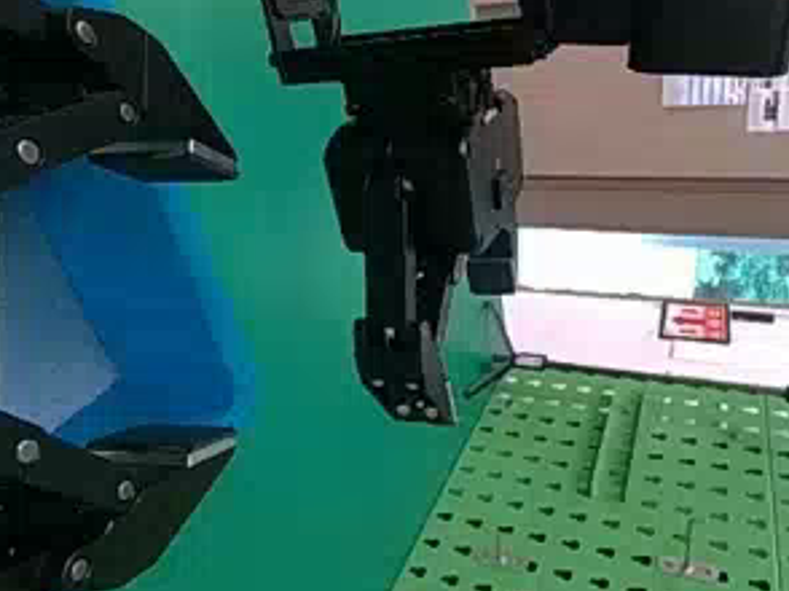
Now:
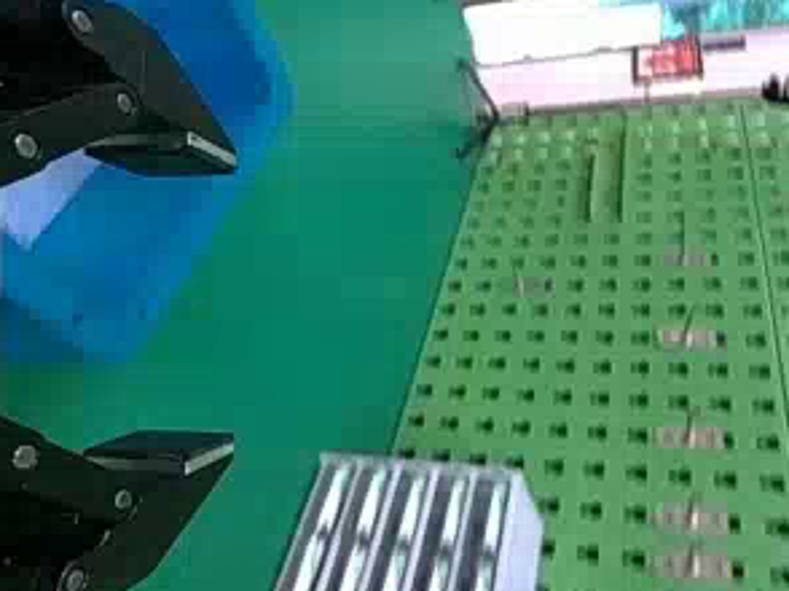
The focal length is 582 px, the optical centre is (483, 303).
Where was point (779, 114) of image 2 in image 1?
out of view
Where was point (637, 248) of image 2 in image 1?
[637, 544]
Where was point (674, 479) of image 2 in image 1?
out of view
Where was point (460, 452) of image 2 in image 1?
out of view
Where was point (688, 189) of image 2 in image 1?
[700, 480]
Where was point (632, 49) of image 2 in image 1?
[662, 301]
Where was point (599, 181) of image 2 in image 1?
[608, 450]
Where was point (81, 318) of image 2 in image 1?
out of view
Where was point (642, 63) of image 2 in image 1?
[671, 319]
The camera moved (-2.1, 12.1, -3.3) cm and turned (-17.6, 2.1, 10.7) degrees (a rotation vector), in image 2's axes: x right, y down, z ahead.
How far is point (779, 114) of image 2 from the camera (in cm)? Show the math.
Match in image 1: out of view, so can't triangulate
Depth ~ 104.3 cm
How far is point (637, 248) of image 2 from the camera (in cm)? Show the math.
Match in image 1: (637, 544)
Lens distortion: small
Without the rotation = (637, 544) rotated by (17.6, -2.1, -10.7) degrees = (628, 325)
Disparity in y = 325 - 248 = 77 px
Pixels from centre = 325 - 303 = 22 px
Depth = (focal length * move down - pixels from centre * move ahead) / disparity = (582 * 12.1 - 22 * (-3.3)) / 77 = (7042.2 - (-72.6)) / 77 = 7114.8 / 77 = 92.4 cm
